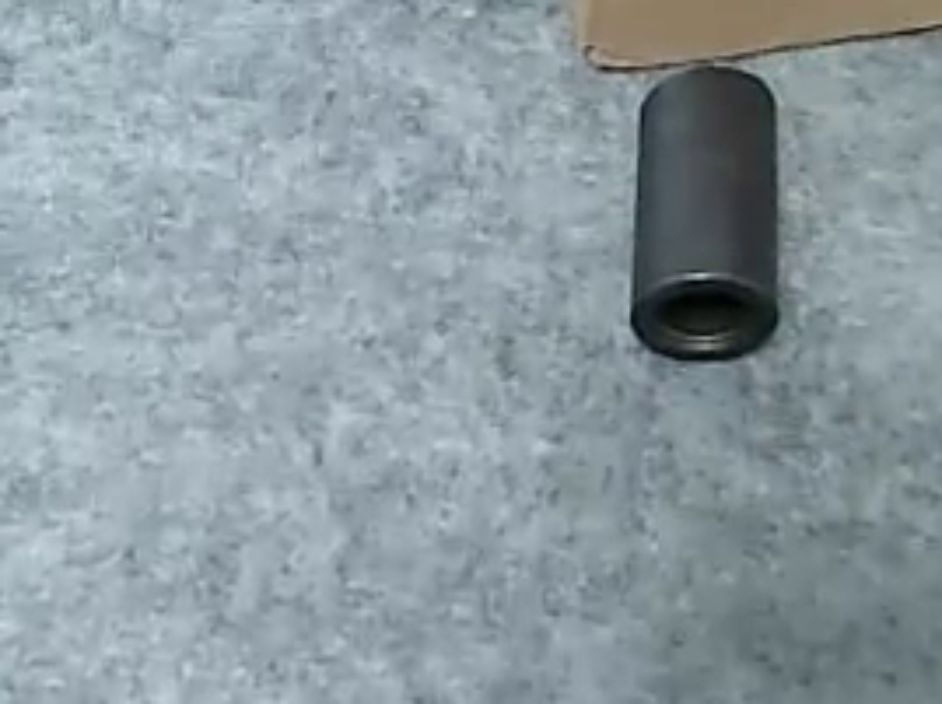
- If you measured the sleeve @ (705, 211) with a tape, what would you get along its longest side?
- 38mm
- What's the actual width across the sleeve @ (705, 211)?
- 18mm
